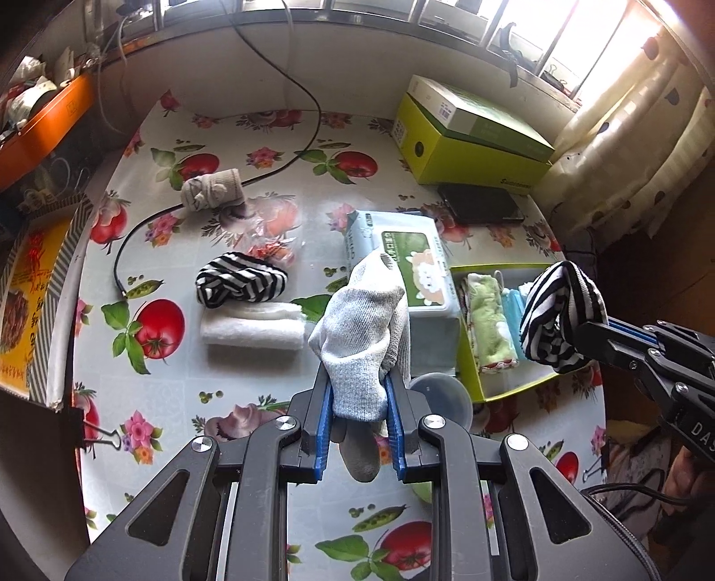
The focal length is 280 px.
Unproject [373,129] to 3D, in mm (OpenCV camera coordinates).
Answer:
(33, -318, 442)

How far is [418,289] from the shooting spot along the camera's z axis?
0.772 feet

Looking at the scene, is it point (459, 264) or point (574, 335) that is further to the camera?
point (459, 264)

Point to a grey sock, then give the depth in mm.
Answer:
(359, 330), 102 mm

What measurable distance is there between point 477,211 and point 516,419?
30.6 centimetres

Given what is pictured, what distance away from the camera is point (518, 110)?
40.2cm

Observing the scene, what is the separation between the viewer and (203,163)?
33.7 cm

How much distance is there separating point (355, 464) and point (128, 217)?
1.300ft

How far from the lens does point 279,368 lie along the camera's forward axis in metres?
0.250

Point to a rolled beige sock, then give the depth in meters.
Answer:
(212,190), 0.278 meters

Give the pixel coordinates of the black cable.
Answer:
[286,165]

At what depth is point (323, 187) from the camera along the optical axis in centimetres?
35.4

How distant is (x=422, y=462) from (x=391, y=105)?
1.792 ft

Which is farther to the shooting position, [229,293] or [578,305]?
[229,293]

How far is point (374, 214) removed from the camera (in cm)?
27.4

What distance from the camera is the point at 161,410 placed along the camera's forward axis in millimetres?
207

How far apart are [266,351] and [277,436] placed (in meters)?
0.193

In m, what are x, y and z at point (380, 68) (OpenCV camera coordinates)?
(0.043, -0.393, 0.343)

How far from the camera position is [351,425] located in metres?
0.099

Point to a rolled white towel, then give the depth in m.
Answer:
(250,323), 0.240 m
